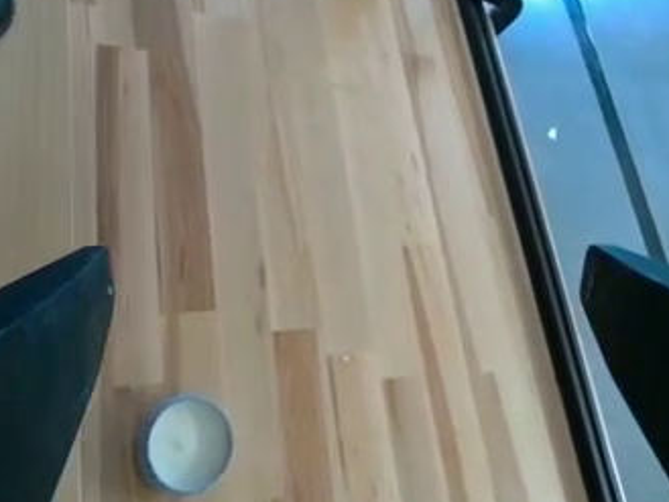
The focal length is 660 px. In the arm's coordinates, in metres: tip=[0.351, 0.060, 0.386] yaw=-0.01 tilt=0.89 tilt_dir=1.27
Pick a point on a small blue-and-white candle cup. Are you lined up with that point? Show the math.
Small blue-and-white candle cup: at (186, 440)
Spot straight below the gripper: (113, 440)
Gap right in the image ~ 0.046 m
Gap up in the image ~ 0.000 m
Image right, in the arm's axes = (cos(yaw), sin(yaw)) = (cos(-0.01), sin(-0.01)) = (1.000, -0.010)
Image up, in the arm's axes = (-sin(yaw), cos(yaw)) = (0.010, 1.000)
Move = gap right * image right + gap up * image up = 0.046 * (1.000, -0.010) + 0.000 * (0.010, 1.000) = (0.046, 0.000) m
Target = tip + move = (0.351, 0.060) + (0.046, 0.000) = (0.397, 0.060) m
Length of the move = sqrt(0.046**2 + 0.000**2) = 0.046 m
Lined up (within 0.02 m)? 0.046 >= 0.02, so no
